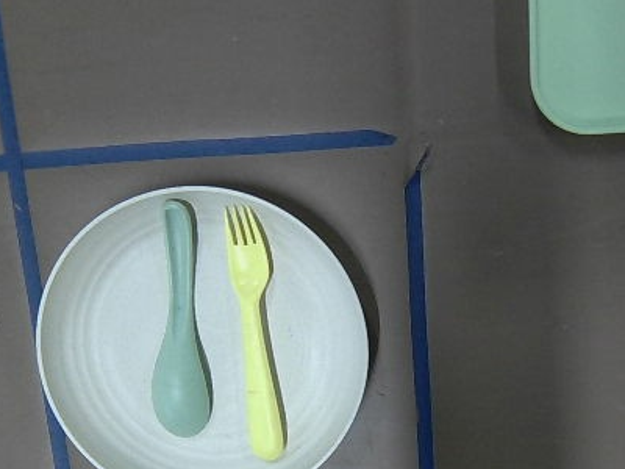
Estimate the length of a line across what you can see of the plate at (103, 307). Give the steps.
Actual span ≈ 20.0 cm
Opposite edges: (38, 347), (367, 347)
Span in pixels = 367 - 38 = 329 px
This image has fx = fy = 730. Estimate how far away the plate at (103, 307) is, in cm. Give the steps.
Depth = focal length · actual span / span in pixels = 730 · 20.0 / 329 = 44.4 cm
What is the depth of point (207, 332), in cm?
46.3
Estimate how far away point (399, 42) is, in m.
0.42
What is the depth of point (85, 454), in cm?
45.3
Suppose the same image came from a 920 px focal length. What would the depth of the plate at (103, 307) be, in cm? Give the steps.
Depth = focal length · actual span / span in pixels = 920 · 20.0 / 329 = 55.9 cm
